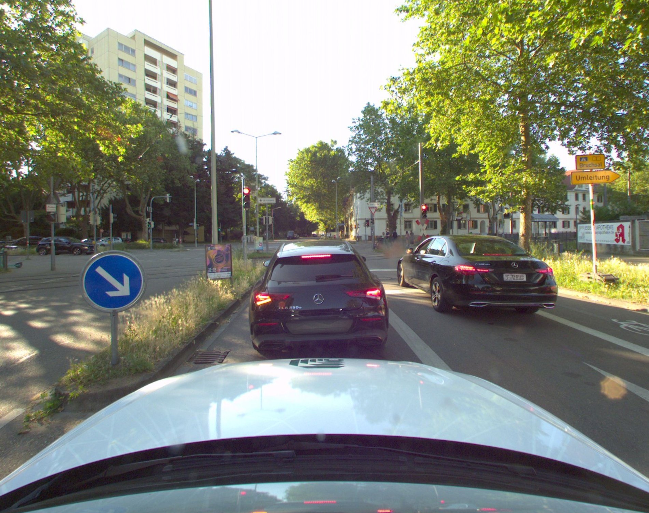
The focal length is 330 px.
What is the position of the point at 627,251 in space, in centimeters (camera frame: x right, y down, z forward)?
(1642, -31, 1872)

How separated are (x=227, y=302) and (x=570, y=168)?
366 inches

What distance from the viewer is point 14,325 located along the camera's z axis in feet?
19.7

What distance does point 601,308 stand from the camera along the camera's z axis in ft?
22.2

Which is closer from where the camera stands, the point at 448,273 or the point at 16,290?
the point at 448,273

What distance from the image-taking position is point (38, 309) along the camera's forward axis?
7344 millimetres

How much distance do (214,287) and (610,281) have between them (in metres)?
9.65

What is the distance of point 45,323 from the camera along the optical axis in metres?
6.11

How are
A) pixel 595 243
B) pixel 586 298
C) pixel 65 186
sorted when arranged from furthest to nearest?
pixel 65 186 → pixel 595 243 → pixel 586 298

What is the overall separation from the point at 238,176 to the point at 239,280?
58.1m

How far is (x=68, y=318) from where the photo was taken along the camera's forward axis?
650 cm

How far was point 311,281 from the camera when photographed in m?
3.84

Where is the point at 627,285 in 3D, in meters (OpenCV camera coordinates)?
(6.98, 0.64, 8.01)

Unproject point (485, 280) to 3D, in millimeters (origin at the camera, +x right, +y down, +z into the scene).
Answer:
(2547, 374, 5435)

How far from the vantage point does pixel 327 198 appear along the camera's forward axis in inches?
2457

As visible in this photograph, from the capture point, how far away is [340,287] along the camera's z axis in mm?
3719

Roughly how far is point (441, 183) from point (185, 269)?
2528 cm

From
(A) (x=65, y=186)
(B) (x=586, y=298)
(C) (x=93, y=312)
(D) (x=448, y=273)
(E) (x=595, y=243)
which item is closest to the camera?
(D) (x=448, y=273)

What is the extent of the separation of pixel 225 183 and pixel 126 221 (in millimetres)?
17248

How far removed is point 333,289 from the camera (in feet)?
12.3

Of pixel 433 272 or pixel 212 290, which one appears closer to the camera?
pixel 433 272

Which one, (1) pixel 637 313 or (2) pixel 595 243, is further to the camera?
(2) pixel 595 243

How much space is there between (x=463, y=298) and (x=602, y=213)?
2714 centimetres
